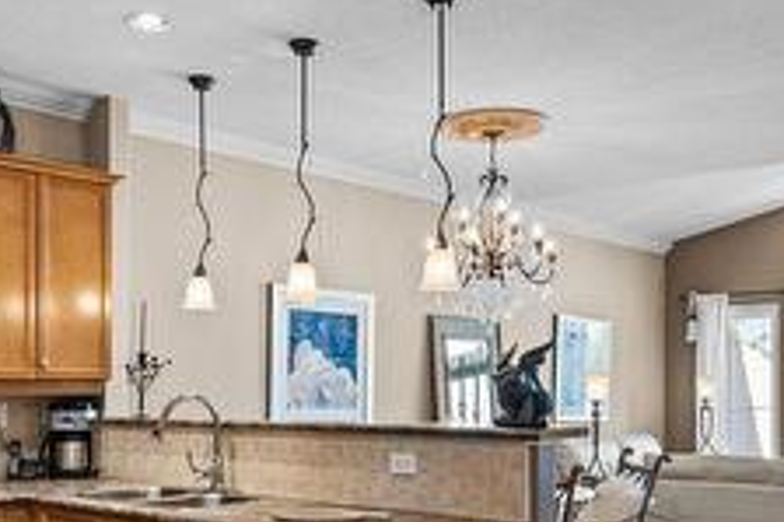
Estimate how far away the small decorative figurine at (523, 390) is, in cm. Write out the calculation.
Opposite edges: (537, 345), (537, 429)
Actual size: about 28.6 cm
Size in pixels = 429 - 345 = 84 px
Focal length: about 1000 px
Distance = focal length * actual size / size in pixels = 1000 * 28.6 / 84 = 340.5 cm
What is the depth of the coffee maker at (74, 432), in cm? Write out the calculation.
Opposite edges: (70, 397), (70, 478)
Actual size: about 37.6 cm
Size in pixels = 478 - 397 = 81 px
Distance = focal length * actual size / size in pixels = 1000 * 37.6 / 81 = 464.2 cm
